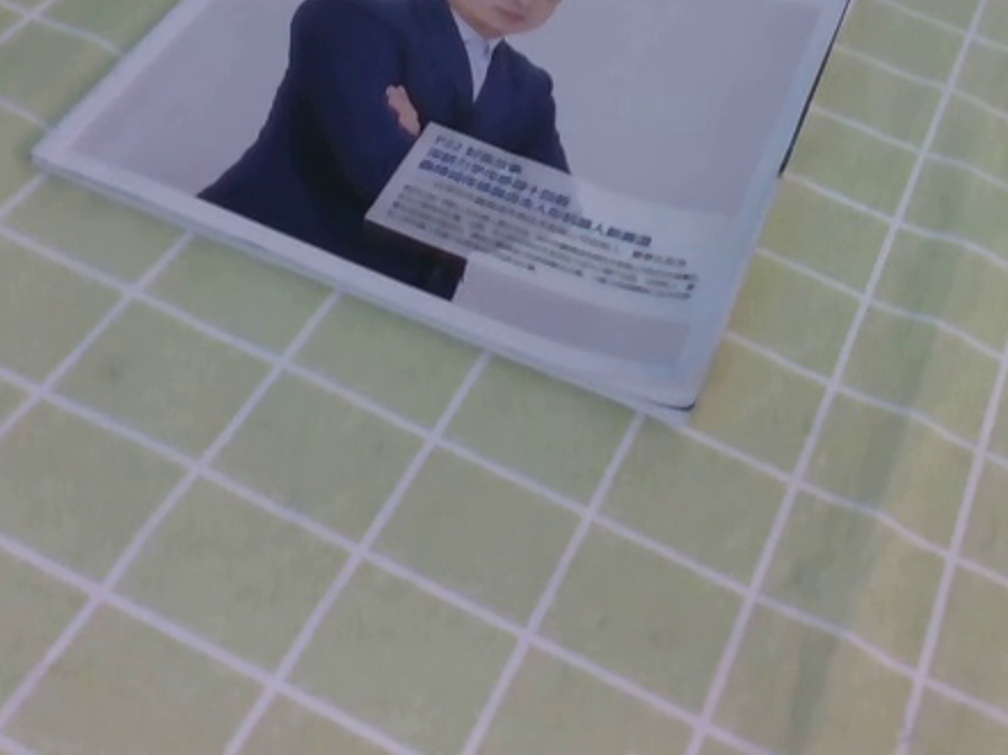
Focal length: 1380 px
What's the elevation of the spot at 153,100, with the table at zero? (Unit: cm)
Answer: around 0.0 cm
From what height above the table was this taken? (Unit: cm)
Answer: around 33.6 cm
